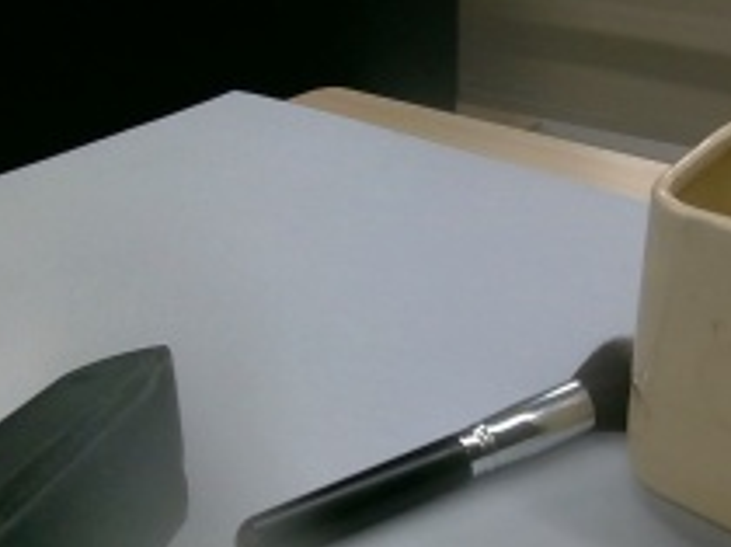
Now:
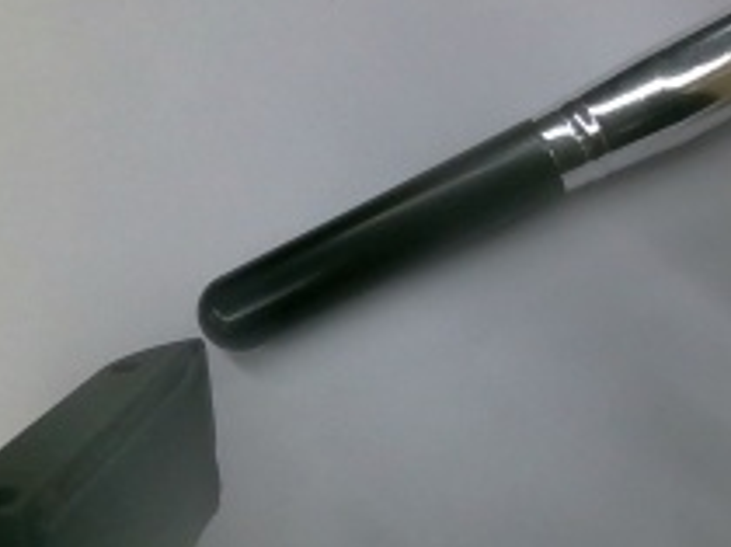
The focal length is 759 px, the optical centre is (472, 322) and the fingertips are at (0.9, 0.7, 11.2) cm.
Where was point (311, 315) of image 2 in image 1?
[308, 545]
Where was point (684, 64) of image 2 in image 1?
[534, 408]
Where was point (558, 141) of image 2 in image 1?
[470, 445]
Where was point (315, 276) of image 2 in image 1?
[316, 513]
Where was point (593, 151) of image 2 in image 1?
[488, 450]
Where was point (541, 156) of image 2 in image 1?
[460, 452]
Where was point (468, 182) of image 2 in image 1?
[416, 466]
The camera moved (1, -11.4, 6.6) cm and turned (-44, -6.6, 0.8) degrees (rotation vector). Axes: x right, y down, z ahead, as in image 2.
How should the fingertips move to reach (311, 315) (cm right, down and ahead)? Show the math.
Match in image 1: (308, 545)
Lens distortion: small
Without the rotation = (308, 545) rotated by (44, 6.6, -0.8) degrees = (391, -73)
Shift in y = -73 - 315 = -388 px
Pixels from centre = -73 - 322 = -395 px
Depth = (focal length * move down - pixels from centre * move ahead) / shift = (759 * (-11.4) - (-395) * 6.6) / (-388) = (-8652.6 - (-2607)) / (-388) = -6045.6 / (-388) = 15.6 cm
Right of the camera = (x - centre x) * depth / focal length = (311 - 472) * 15.6 / 759 = -3.3 cm
Down from the camera = (y - centre y) * depth / focal length = (315 - 322) * 15.6 / 759 = -0.1 cm
From the fingertips = (right, down, depth) - fingertips = (-3.3, -0.1, 15.6) - (0.9, 0.7, 11.2) = (-4.2, -0.8, 4.4) cm
Would closing now pinch that exact spot? no
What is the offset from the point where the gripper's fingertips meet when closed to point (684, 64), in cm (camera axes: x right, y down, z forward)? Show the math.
Match in image 1: (534, 408)
Lens distortion: small
Without the rotation = (534, 408) rotated by (44, 6.6, -0.8) degrees = (653, -269)
Shift in y = -269 - 64 = -333 px
Pixels from centre = -269 - 322 = -591 px
Depth = (focal length * move down - pixels from centre * move ahead) / shift = (759 * (-11.4) - (-591) * 6.6) / (-333) = (-8652.6 - (-3900.6)) / (-333) = -4752 / (-333) = 14.3 cm
Right of the camera = (x - centre x) * depth / focal length = (684 - 472) * 14.3 / 759 = 4.0 cm
Down from the camera = (y - centre y) * depth / focal length = (64 - 322) * 14.3 / 759 = -4.9 cm
From the fingertips = (right, down, depth) - fingertips = (4.0, -4.9, 14.3) - (0.9, 0.7, 11.2) = (3.1, -5.6, 3.1) cm
Would closing now pinch that exact spot? no
